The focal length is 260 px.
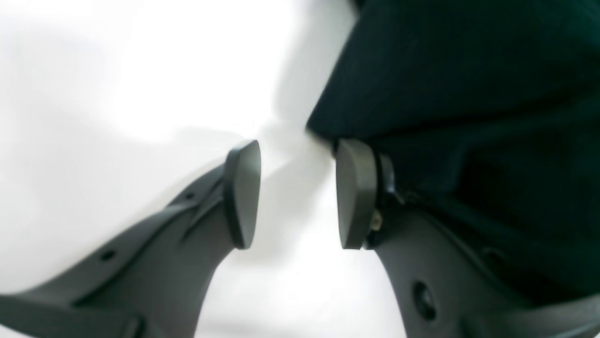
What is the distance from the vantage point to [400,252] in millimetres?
82

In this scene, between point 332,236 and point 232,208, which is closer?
point 232,208

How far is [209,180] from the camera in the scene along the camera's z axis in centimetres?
9.0

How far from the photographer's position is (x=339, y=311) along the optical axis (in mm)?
151

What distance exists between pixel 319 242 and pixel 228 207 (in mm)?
70

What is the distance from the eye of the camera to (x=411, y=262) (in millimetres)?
77

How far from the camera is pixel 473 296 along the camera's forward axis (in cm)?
5.5

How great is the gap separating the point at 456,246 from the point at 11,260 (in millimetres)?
196

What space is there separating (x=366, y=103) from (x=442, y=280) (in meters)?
0.08

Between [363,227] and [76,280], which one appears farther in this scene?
[363,227]

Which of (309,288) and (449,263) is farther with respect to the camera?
(309,288)

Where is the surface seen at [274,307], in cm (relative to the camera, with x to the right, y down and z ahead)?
(-1.8, 7.7, 14.5)

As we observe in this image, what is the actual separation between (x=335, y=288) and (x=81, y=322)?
12.7cm

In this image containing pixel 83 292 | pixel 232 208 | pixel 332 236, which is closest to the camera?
pixel 83 292

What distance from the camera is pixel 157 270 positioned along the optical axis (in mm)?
61

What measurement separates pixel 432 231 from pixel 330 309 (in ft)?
0.35

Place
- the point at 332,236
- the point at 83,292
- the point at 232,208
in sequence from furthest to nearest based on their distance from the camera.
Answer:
the point at 332,236 → the point at 232,208 → the point at 83,292

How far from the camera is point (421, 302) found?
0.07 m

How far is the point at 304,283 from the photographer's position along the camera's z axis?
0.474 ft

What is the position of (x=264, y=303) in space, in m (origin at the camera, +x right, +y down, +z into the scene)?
(-0.023, 0.075, 0.144)

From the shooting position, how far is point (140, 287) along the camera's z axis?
2.20 inches

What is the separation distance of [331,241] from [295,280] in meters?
0.03

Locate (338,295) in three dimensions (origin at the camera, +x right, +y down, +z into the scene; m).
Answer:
(0.020, 0.072, 0.148)
